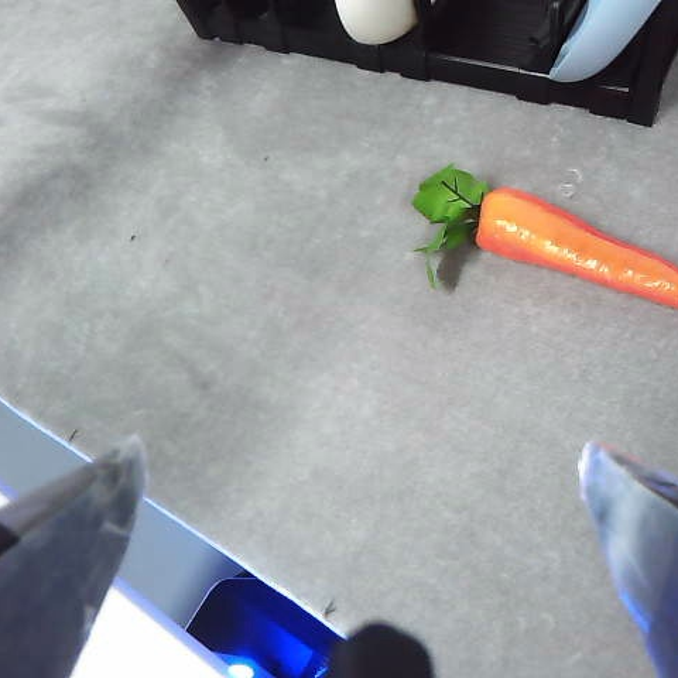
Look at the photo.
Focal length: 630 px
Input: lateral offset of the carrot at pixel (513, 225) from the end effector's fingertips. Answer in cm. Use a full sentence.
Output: The lateral shift required before the jaws line up with the carrot at pixel (513, 225) is 8.6 cm right.
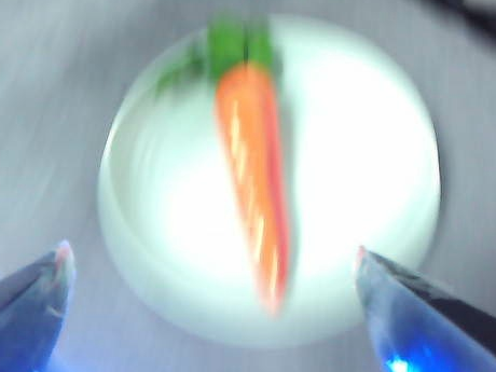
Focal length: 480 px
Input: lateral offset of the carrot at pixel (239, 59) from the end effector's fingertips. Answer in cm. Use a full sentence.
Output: The lateral shift required before the jaws line up with the carrot at pixel (239, 59) is 1.5 cm right.
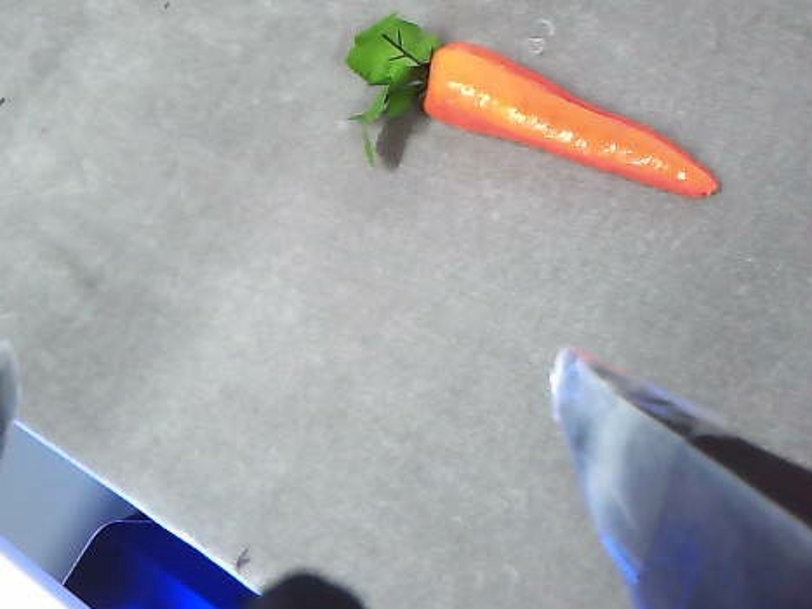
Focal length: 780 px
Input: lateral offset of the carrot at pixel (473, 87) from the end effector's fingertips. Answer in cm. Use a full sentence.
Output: The lateral shift required before the jaws line up with the carrot at pixel (473, 87) is 8.7 cm right.
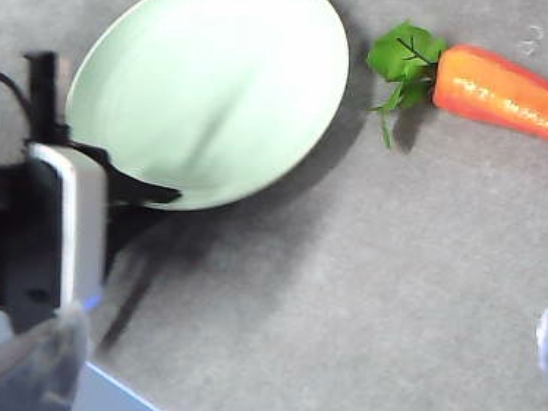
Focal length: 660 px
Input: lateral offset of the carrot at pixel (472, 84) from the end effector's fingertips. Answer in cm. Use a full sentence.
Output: The lateral shift required before the jaws line up with the carrot at pixel (472, 84) is 8.7 cm right.
